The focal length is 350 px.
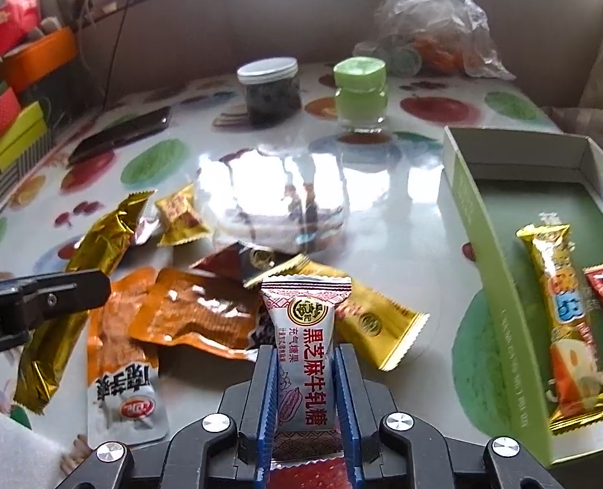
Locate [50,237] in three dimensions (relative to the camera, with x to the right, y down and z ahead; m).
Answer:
(-0.257, -0.011, 0.291)

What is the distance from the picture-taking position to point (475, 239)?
0.645 ft

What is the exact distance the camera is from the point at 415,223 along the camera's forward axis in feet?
0.747

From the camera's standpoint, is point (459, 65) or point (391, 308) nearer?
point (391, 308)

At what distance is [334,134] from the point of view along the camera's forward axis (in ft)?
1.103

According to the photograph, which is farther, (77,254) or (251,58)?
(251,58)

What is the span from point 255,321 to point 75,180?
34.9 cm

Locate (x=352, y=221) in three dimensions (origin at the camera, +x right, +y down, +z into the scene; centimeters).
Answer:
(3.5, -1.6, 23.8)

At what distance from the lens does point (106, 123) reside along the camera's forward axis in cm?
51.4

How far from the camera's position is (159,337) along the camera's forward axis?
7.14 inches

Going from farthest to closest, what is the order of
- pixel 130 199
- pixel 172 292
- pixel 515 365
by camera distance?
pixel 172 292 > pixel 130 199 > pixel 515 365

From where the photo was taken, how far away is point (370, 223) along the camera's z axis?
9.22 inches

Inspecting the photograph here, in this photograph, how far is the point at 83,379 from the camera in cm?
17.4

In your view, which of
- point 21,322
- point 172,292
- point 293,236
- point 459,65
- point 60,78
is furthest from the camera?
point 60,78

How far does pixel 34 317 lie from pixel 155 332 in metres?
0.089

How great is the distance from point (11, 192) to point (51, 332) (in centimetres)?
46.3

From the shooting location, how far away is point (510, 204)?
8.87 inches

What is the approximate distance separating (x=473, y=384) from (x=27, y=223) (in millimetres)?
459

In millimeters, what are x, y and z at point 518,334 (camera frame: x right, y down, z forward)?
(95, 38, 128)

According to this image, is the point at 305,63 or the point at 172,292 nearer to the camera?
the point at 172,292

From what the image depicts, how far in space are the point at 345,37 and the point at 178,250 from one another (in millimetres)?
501

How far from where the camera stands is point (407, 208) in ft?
0.788

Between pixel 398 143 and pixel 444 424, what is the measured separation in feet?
0.819
